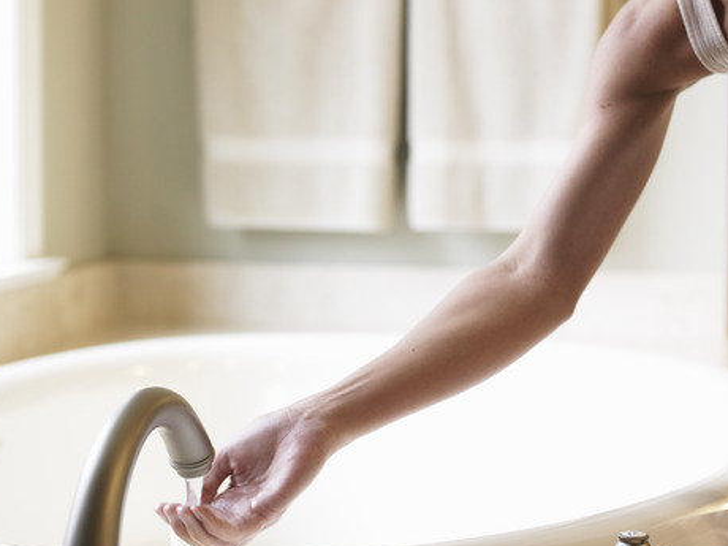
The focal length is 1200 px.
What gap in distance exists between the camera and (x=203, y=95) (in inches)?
96.8

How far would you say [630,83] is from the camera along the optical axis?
1.19 m

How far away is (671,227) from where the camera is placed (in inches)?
92.2

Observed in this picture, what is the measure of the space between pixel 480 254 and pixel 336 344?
19.0 inches

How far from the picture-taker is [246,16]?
242 centimetres

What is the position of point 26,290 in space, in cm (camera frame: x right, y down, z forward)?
(-60, 3, 216)

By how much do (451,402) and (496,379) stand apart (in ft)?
0.28

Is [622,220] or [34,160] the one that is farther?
[34,160]

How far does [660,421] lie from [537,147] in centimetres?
72

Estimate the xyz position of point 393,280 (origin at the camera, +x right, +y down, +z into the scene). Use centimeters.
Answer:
(6, 2, 244)

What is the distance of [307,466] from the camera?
3.59ft

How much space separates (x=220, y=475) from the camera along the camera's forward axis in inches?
44.4

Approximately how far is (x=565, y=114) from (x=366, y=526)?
0.89m

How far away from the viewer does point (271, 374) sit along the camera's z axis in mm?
2057

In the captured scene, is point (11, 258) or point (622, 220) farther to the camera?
point (11, 258)

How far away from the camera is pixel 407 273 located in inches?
95.9

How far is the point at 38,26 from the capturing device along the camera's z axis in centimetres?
222

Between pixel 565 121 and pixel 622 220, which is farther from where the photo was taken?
pixel 565 121

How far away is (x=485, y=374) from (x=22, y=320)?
3.92 ft

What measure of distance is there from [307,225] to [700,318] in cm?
81

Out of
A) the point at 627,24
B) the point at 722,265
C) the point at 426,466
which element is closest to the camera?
the point at 627,24

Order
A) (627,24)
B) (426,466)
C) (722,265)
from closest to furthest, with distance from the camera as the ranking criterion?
1. (627,24)
2. (426,466)
3. (722,265)

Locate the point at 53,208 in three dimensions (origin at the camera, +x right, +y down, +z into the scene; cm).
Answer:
(-60, -13, 236)
